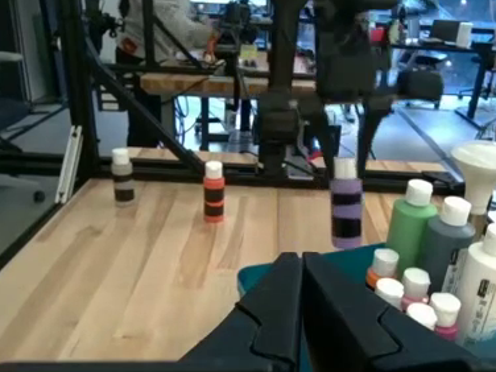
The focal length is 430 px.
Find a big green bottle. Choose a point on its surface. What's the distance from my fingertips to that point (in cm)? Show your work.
Where the fingertips would meet: at (309, 276), depth ≈ 10.9 cm
Big green bottle: at (416, 210), depth ≈ 48.1 cm
Forward = object depth - fingertip depth = 48.1 - 10.9 = 37.2 cm
Right of the fingertips ≈ 15.6 cm
Down from the fingertips ≈ -1.0 cm
Distance = sqrt(forward^2 + right^2 + down^2) = sqrt(37.2^2 + 15.6^2 + (-1.0)^2) = 40.4 cm
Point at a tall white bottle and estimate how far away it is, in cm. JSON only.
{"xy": [495, 263], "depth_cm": 39.3}
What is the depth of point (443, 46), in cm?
373.8
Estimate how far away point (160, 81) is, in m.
1.714
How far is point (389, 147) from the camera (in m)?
3.384
